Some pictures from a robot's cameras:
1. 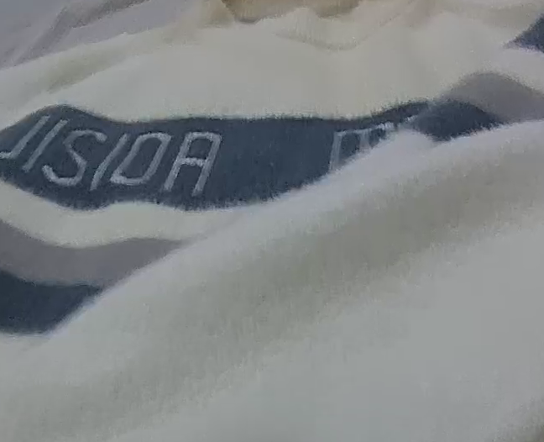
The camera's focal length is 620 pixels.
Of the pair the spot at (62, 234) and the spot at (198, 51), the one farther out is the spot at (198, 51).
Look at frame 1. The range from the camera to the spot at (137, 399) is 0.155 metres.
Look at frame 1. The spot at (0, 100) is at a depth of 0.440 metres.
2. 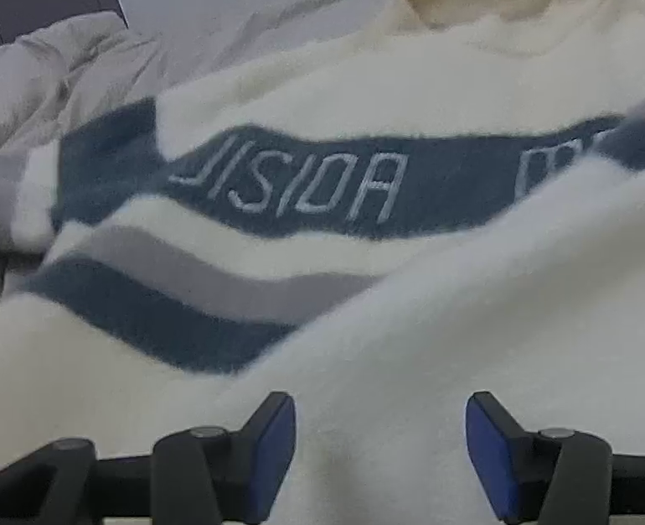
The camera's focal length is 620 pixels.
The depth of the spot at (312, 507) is 0.141 metres.
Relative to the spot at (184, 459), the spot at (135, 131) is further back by 0.373 metres.
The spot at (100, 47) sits 0.848 metres from the camera.
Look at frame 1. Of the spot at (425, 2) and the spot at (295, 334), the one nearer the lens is the spot at (295, 334).
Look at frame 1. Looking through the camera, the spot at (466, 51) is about 0.405 metres away.
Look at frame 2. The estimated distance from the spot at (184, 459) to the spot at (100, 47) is 0.894 metres.
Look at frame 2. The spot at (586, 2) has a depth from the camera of 0.399 metres.
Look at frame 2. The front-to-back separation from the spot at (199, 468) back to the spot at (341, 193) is 0.229 metres.
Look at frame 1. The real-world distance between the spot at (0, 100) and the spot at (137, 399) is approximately 0.361 metres.
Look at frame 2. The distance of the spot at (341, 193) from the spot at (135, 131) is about 0.224 metres.
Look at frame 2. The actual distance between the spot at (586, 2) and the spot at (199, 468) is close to 0.438 metres.
